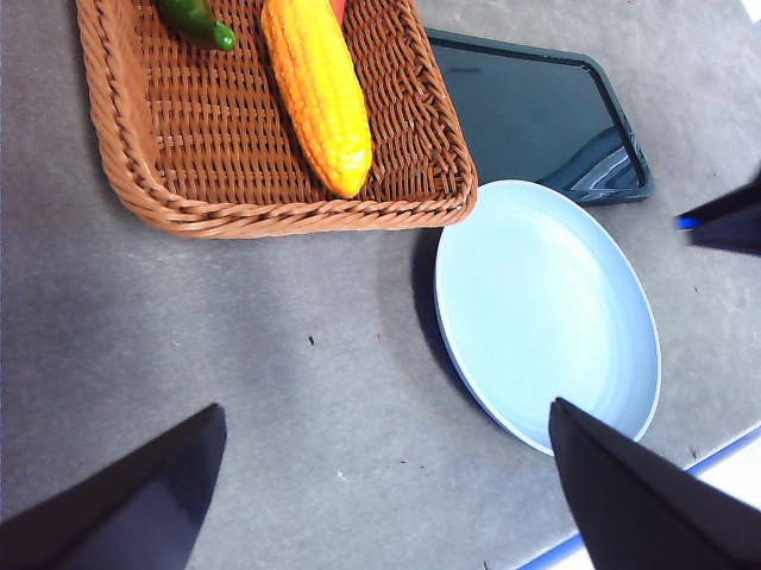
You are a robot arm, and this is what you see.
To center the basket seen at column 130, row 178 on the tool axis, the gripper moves 103 millimeters to the left and 36 millimeters up.
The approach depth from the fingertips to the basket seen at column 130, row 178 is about 109 millimeters.
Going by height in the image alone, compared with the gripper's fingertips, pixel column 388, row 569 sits lower.
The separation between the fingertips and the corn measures 234 millimeters.
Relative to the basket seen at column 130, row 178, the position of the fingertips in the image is lower.
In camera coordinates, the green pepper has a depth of 289 millimeters.
